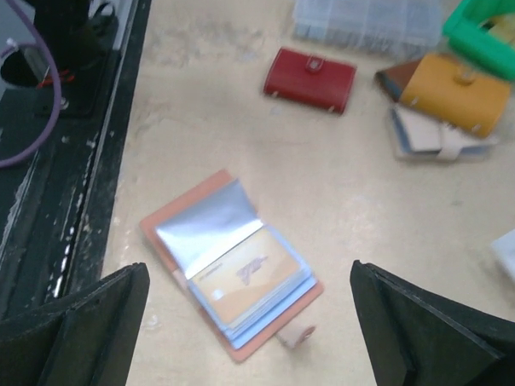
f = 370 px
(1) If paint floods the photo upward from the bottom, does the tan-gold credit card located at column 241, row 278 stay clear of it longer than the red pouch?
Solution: no
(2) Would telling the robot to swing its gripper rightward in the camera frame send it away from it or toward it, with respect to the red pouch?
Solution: toward it
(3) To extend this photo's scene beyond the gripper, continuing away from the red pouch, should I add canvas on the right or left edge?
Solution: left
